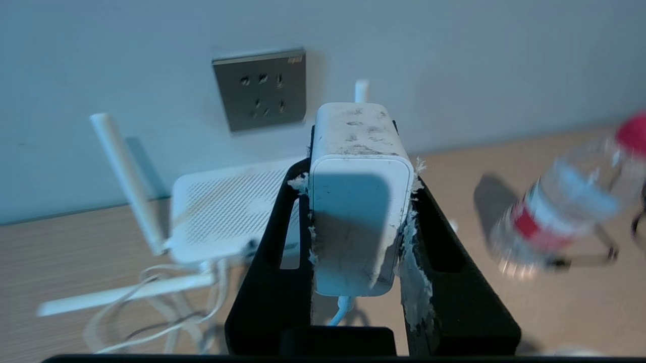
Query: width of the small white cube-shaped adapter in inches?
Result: 1.1 inches
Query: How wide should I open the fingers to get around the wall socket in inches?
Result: 3.2 inches
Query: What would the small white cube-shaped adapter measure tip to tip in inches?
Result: 2.8 inches
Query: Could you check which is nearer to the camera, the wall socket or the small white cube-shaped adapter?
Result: The small white cube-shaped adapter
